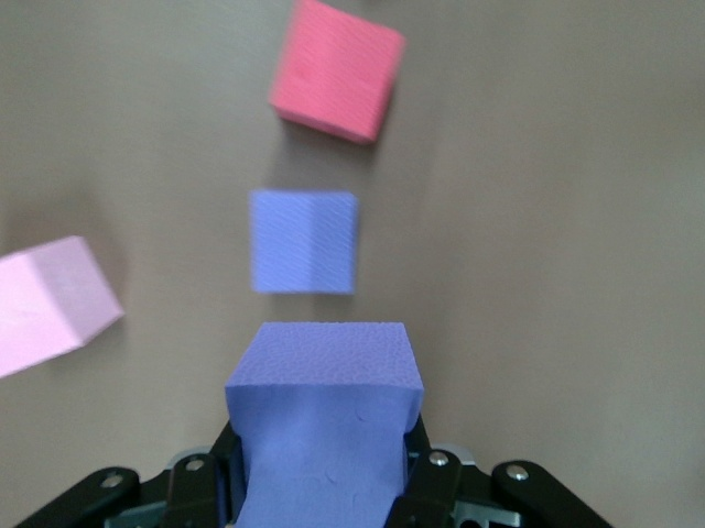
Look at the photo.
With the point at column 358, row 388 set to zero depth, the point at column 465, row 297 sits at 208 millimeters.
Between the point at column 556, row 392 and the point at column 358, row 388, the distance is 300 millimeters.
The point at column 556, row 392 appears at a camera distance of 363 millimeters.
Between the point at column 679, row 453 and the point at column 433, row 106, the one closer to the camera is the point at column 433, row 106.
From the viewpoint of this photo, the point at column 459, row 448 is 361 millimeters away.
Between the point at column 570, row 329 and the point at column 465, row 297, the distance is 97 millimeters.
